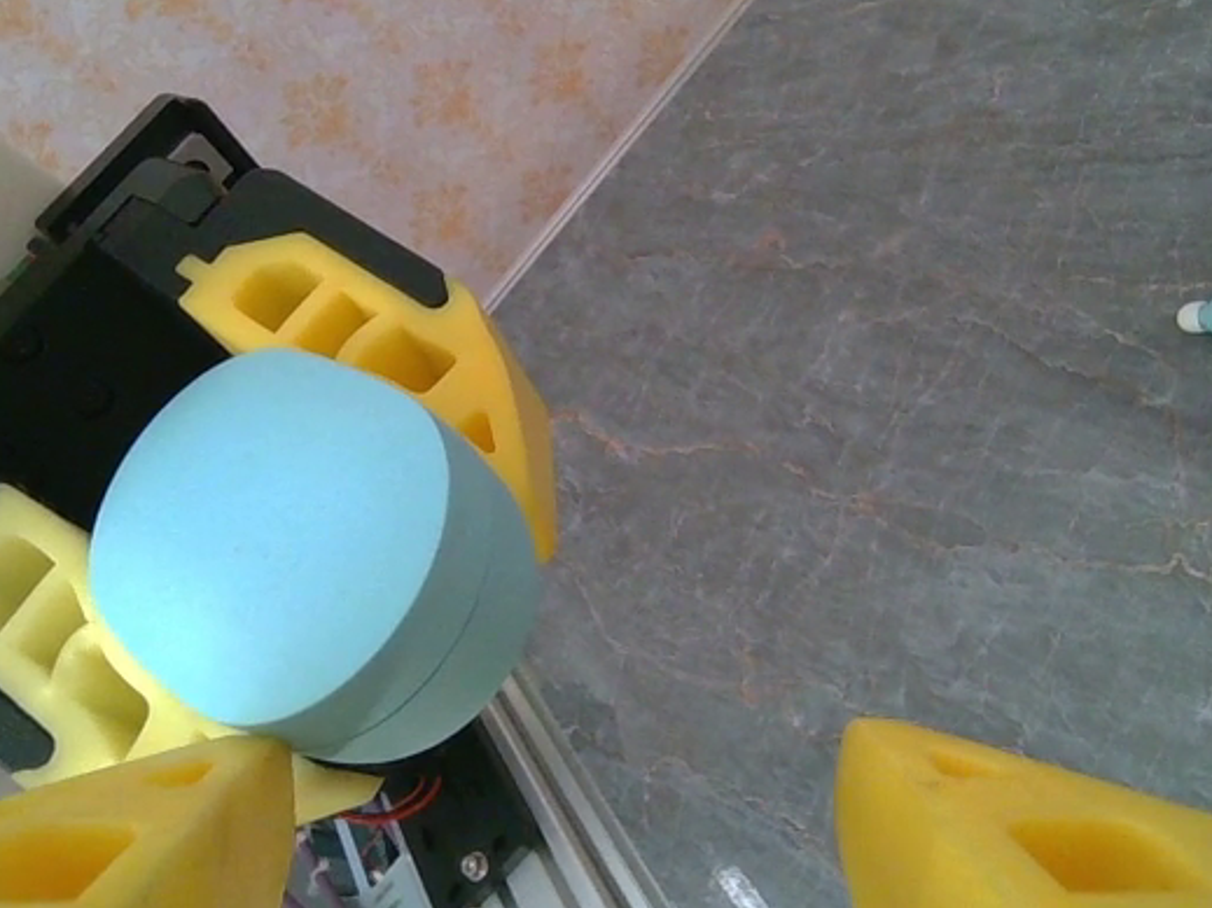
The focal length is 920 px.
Prompt: Pushing it away from the image centre, which direction does the case at (286, 545) go: left or right?
Response: left

Prompt: To drag the case at (286, 545) toward the centre of the photo, which way should it be pulled, left or right?
Response: right

